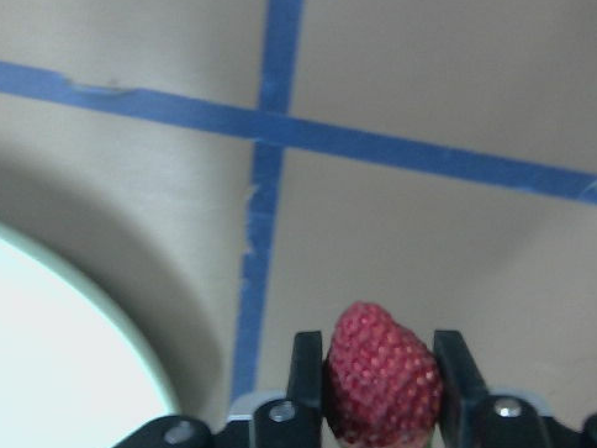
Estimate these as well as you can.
deeper object, the spot at 331,138 vs the spot at 169,320 ... the spot at 169,320
deeper object, the spot at 116,363 vs the spot at 320,46 ... the spot at 116,363
the spot at 269,289 depth (from camera) ... 201mm
distance the spot at 331,138 to the spot at 328,221 ... 28mm
depth to the spot at 147,352 ... 211mm
the spot at 328,221 camera depth ... 187mm
